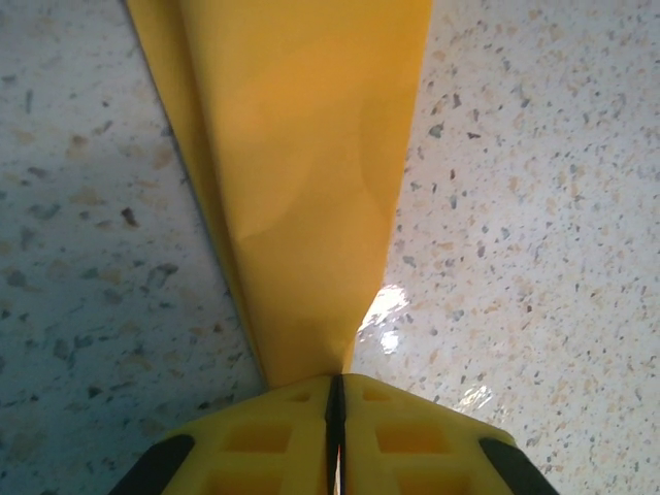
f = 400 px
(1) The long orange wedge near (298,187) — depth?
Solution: Measured from the camera, the long orange wedge near (298,187) is 8.4 cm away.
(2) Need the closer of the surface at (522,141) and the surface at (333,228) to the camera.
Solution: Measured from the camera, the closer of the surface at (522,141) and the surface at (333,228) is the surface at (333,228).
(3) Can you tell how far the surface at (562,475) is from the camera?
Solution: The estimated depth of the surface at (562,475) from the camera is 13.6 cm.
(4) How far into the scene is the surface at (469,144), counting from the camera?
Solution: The surface at (469,144) appears at a camera distance of 10.4 cm.
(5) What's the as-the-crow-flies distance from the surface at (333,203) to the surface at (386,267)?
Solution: Between the surface at (333,203) and the surface at (386,267), the distance is 2.1 cm.
